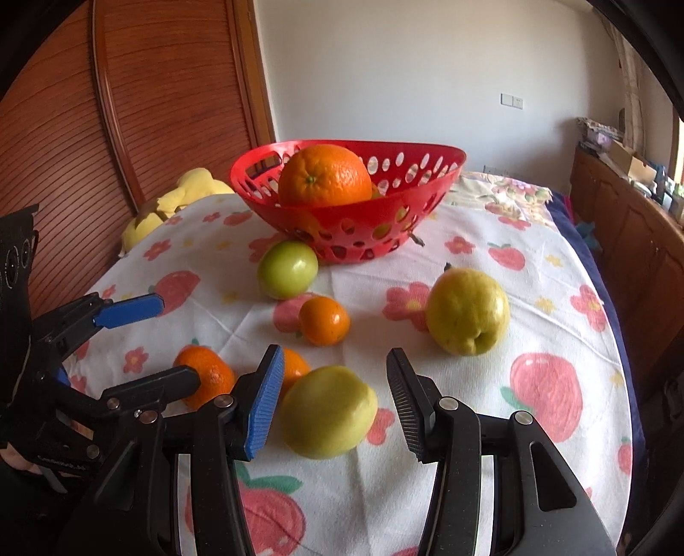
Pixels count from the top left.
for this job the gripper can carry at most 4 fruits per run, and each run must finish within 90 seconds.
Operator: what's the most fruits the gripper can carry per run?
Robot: it can carry at most 4 fruits per run.
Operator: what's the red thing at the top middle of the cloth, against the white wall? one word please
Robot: basket
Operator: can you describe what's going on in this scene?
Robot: a black gripper with blue pads is reaching over a white cloth printed with fruit and flowers, where some orange, green and yellow-green fruits are lying around. behind it there's a plain white wall, with brown wooden furniture on both sides of the room.
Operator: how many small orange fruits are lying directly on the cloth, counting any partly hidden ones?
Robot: three of them
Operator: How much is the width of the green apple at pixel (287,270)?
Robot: For the green apple at pixel (287,270), the width is 0.053 meters.
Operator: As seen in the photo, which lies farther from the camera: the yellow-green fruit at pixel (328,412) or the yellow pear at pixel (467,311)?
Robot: Comparing how far the yellow-green fruit at pixel (328,412) and the yellow pear at pixel (467,311) are from the camera, the farther is the yellow pear.
